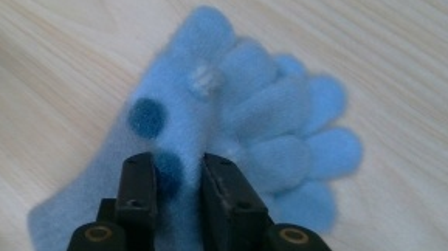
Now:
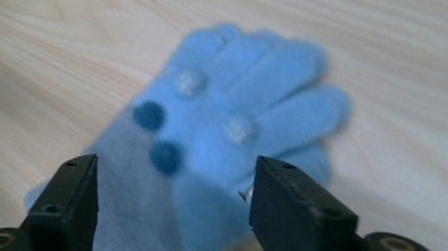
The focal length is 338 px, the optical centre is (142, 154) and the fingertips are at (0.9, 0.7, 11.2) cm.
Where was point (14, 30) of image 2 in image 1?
out of view
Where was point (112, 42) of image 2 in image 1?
[116, 30]
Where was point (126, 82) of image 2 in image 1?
[129, 82]
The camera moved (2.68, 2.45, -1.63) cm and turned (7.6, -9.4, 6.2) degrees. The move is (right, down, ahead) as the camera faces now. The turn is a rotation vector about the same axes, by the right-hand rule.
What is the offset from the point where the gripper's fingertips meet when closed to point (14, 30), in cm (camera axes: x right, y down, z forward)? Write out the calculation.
Same point in image 1: out of view, so can't triangulate
Depth by eye ≈ 21.4 cm
Right of the camera = (x - centre x) · depth / focal length = (14 - 142) · 21.4 / 338 = -8.1 cm
Down from the camera = (y - centre y) · depth / focal length = (30 - 154) · 21.4 / 338 = -7.9 cm
Offset = (right, down, depth) - fingertips = (-8.1, -7.9, 21.4) - (0.9, 0.7, 11.2) = (-9.0, -8.6, 10.2) cm
Between the fingers? no
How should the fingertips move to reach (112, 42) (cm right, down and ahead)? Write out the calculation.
Same point in image 1: (116, 30)
Lens distortion: small
Without the rotation = (116, 30) rotated by (-7.6, 9.4, -6.2) degrees = (161, 79)
Disparity in x = 161 - 112 = 49 px
Pixels from centre = 161 - 142 = 19 px
Depth = (focal length · move right - pixels from centre · move ahead) / disparity = (338 · 2.68 - 19 · (-1.63)) / 49 = (905.84 - (-30.97)) / 49 = 936.81 / 49 = 19.1 cm
Right of the camera = (x - centre x) · depth / focal length = (112 - 142) · 19.1 / 338 = -1.7 cm
Down from the camera = (y - centre y) · depth / focal length = (42 - 154) · 19.1 / 338 = -6.3 cm
Offset = (right, down, depth) - fingertips = (-1.7, -6.3, 19.1) - (0.9, 0.7, 11.2) = (-2.6, -7.0, 7.9) cm
Between the fingers? no
